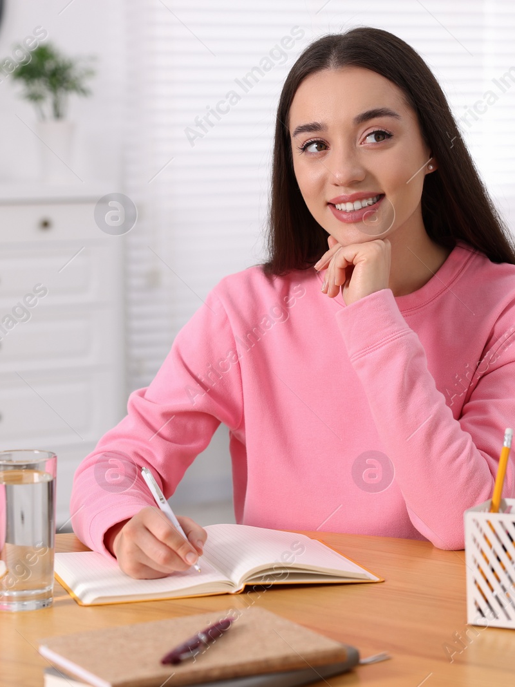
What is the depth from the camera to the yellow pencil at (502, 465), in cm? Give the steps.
Edge pixels: (510, 429), (496, 513)
Real span across the view ≈ 8.5 cm
Span in pixels = sqrt((510 - 496)^2 + (513 - 429)^2) = 85 px
Focal length ≈ 1060 px
Distance from the camera = focal length * real span / span in pixels = 1060 * 8.5 / 85 = 106.0 cm
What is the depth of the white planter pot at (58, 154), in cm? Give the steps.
Edge pixels: (55, 120), (56, 182)
Real span across the view ≈ 22.7 cm
Span in pixels = sqrt((56 - 55)^2 + (182 - 120)^2) = 62 px
Distance from the camera = focal length * real span / span in pixels = 1060 * 22.7 / 62 = 388.1 cm
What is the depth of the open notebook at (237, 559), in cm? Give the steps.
Edge pixels: (54, 573), (332, 551)
Real span across the view ≈ 30.2 cm
Span in pixels = sqrt((332 - 54)^2 + (573 - 551)^2) = 279 px
Distance from the camera = focal length * real span / span in pixels = 1060 * 30.2 / 279 = 114.7 cm
